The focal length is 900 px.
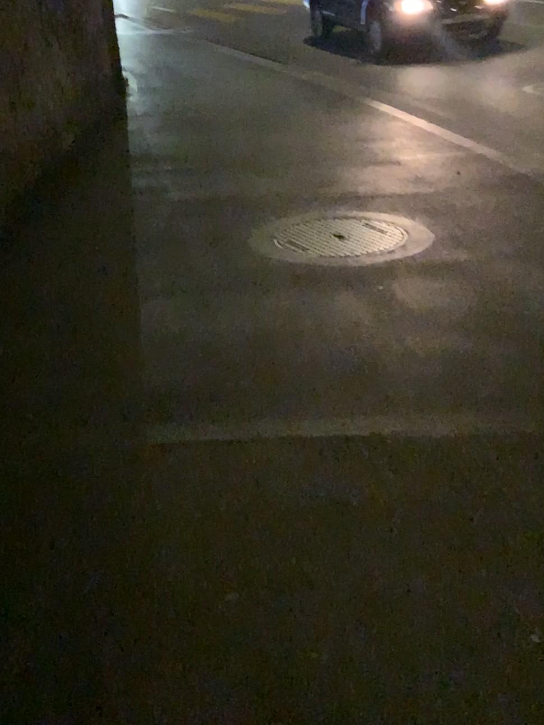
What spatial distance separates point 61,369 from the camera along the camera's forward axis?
3.46 metres

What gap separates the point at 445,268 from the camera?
4.30m

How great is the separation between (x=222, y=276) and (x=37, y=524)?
81.1 inches

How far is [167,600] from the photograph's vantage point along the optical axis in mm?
2197

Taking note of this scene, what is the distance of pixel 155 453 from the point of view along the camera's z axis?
2.86m

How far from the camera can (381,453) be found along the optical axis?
2.81 meters

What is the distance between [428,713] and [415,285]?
2515 mm

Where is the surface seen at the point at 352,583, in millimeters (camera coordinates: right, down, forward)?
(198, 544, 2241)

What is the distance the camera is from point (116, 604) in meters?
2.19

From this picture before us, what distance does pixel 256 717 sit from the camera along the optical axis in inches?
72.9

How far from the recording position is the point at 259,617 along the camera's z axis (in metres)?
2.14

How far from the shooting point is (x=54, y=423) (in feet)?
10.0

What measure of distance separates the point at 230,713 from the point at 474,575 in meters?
0.73

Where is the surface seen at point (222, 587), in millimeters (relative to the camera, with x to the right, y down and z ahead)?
(-123, 554, 2234)

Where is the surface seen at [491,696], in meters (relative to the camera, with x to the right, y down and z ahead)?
(0.45, 0.69, 1.90)

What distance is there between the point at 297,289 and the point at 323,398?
1.06 meters
